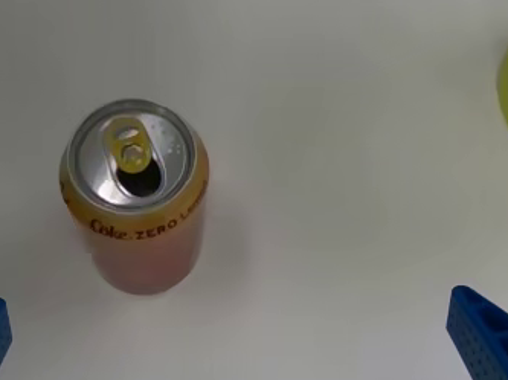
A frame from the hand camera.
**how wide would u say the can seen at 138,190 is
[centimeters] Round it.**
6 centimeters

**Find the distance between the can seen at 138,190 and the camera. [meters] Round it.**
0.25 meters

